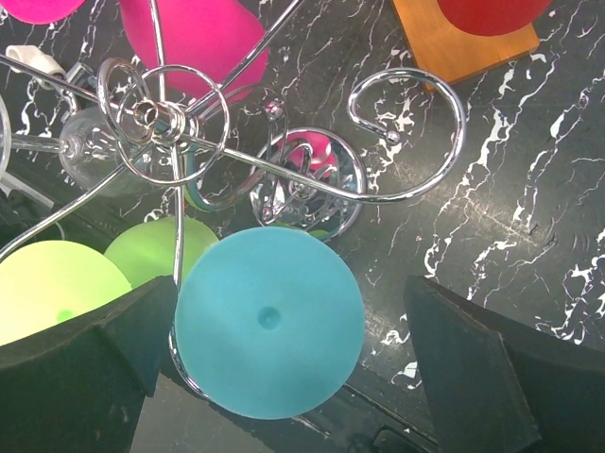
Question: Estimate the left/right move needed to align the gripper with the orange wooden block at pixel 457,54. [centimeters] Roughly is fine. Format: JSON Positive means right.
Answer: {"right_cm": 18}

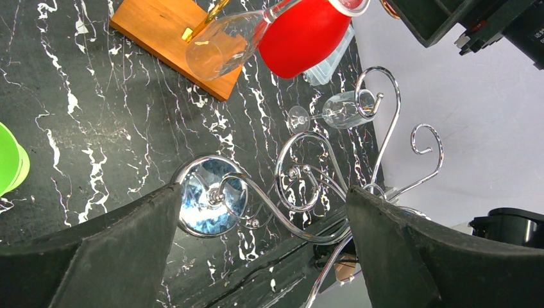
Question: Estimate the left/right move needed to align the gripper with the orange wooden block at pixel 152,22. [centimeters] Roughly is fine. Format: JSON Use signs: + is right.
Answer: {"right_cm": -18}

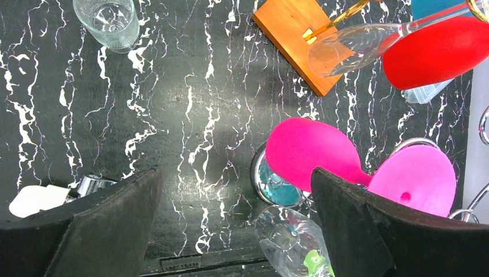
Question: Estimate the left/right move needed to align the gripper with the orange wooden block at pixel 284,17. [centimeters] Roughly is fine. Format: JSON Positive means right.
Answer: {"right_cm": 9}

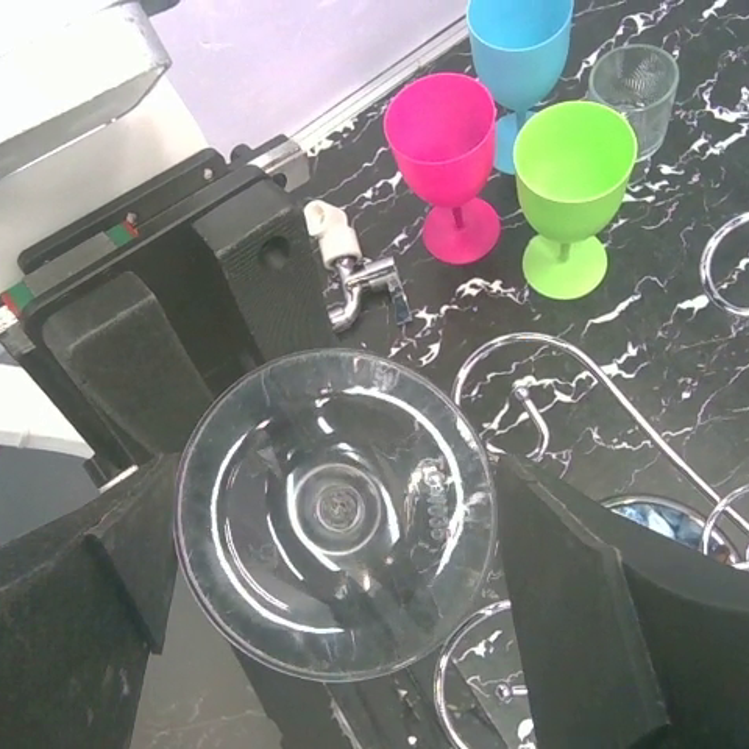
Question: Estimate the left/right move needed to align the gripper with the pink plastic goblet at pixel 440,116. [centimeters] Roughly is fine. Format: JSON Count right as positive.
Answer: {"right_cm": 8}

